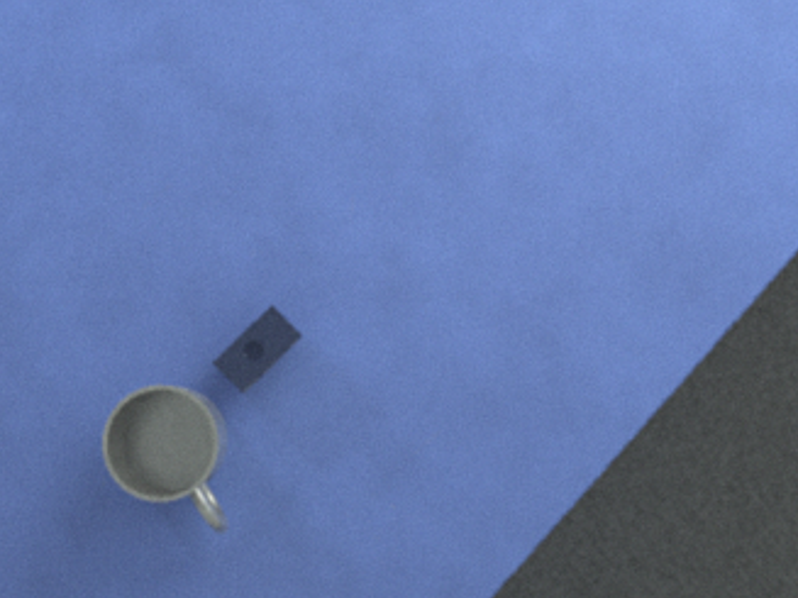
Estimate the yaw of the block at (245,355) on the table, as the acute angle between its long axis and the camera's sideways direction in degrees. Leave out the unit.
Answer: 45
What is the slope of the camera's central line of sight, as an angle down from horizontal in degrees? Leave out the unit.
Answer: 84
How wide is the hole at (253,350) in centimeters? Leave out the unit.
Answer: 1.5
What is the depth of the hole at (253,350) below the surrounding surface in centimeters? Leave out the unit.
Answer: 0.4
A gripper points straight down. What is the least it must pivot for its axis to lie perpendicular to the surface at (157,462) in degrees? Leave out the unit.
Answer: 0
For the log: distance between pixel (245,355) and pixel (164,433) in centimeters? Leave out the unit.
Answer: 8.8
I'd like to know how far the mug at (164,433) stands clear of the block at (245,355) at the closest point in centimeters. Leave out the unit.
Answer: 2.2
